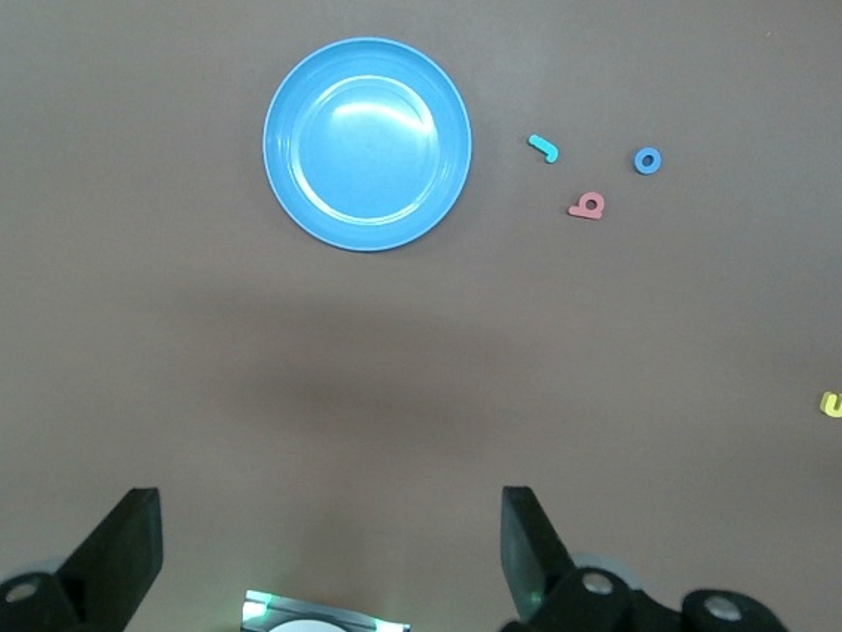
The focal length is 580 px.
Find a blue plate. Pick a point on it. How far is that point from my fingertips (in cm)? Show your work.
Where the fingertips would meet: at (333, 499), depth: about 16.4 cm
Blue plate: at (367, 143), depth: about 56.2 cm
Forward = object depth - fingertip depth = 56.2 - 16.4 = 39.8 cm
Right of the fingertips: about 0.8 cm
Down from the fingertips: about -19.5 cm
Straight-line distance = sqrt(forward^2 + right^2 + down^2) = sqrt(39.8^2 + 0.8^2 + (-19.5)^2) = 44.3 cm
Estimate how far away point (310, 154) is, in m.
0.56
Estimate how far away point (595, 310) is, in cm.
58.8
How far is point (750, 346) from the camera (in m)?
0.59
